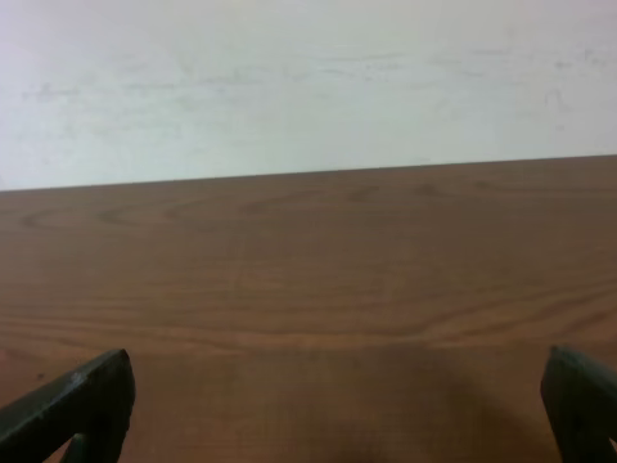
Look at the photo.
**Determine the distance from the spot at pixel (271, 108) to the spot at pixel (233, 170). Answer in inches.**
Approx. 4.4 in.

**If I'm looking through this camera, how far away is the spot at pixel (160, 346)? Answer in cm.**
Approx. 34.6 cm.

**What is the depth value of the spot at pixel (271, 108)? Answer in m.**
Approx. 0.570 m.

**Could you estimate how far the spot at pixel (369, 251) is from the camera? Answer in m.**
Approx. 0.429 m.

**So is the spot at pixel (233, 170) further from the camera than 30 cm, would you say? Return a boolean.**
True

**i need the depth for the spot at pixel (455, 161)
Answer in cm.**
Approx. 57.9 cm.

